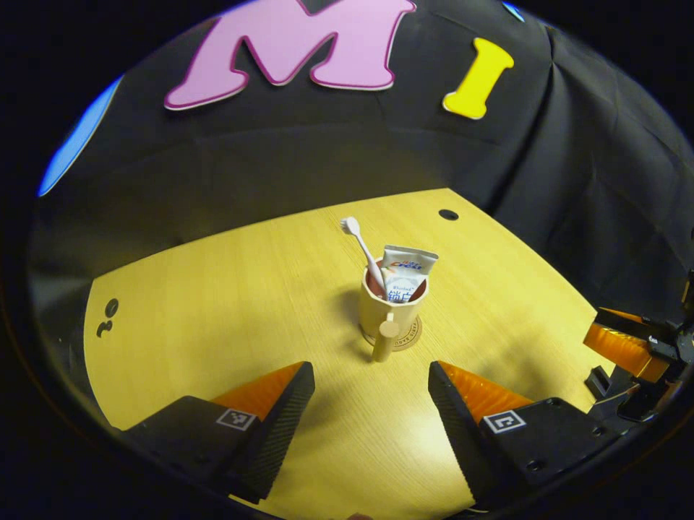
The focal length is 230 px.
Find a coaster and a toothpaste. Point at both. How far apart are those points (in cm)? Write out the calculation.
Coaster: at (408, 338), depth: about 31.2 cm
Toothpaste: at (408, 262), depth: about 21.6 cm
Gap across the image: about 12.2 cm
Depth gap = 31.2 - 21.6 = 9.6 cm
Total distance = sqrt(gap across the image^2 + depth gap^2) = sqrt(12.2^2 + 9.6^2) = 15.5 cm
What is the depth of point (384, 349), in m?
0.233
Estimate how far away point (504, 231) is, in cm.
56.1
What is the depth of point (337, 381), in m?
0.257
